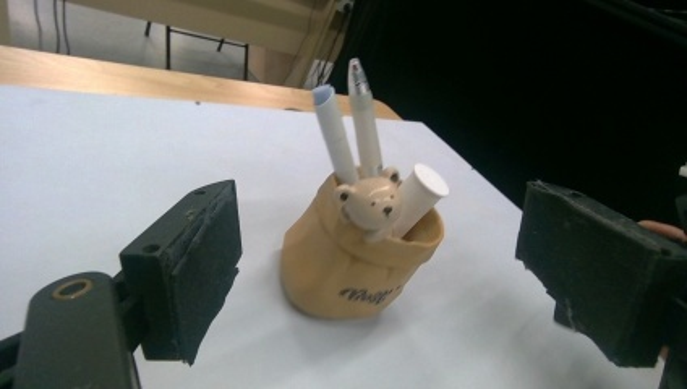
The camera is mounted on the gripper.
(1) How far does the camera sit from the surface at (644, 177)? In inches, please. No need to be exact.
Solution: 36 inches
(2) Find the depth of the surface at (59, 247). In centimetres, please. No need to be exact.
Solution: 18 centimetres
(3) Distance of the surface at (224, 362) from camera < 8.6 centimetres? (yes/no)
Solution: no
